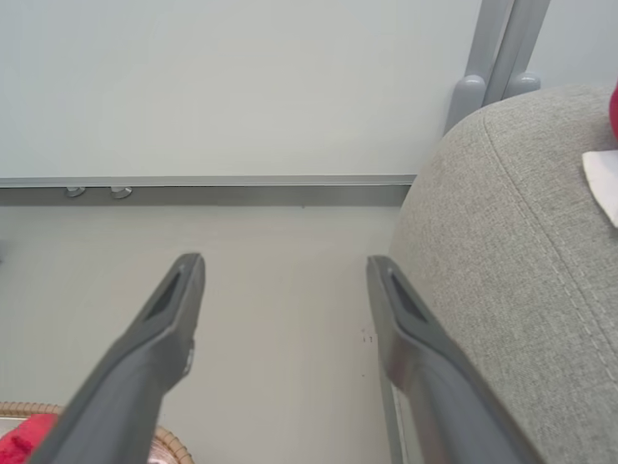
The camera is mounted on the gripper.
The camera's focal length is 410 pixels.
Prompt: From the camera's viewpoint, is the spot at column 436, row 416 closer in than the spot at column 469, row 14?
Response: Yep

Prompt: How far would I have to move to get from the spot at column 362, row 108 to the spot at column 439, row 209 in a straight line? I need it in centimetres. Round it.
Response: 36 centimeters

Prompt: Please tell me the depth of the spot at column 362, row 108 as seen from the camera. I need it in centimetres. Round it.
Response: 62 centimeters

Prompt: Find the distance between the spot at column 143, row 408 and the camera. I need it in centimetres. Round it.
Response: 7 centimeters

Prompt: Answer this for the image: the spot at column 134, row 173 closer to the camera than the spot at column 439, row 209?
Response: Nope

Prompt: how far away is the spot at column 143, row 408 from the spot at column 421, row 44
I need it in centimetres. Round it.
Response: 59 centimeters

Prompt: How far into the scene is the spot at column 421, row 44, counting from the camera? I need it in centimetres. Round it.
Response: 56 centimeters

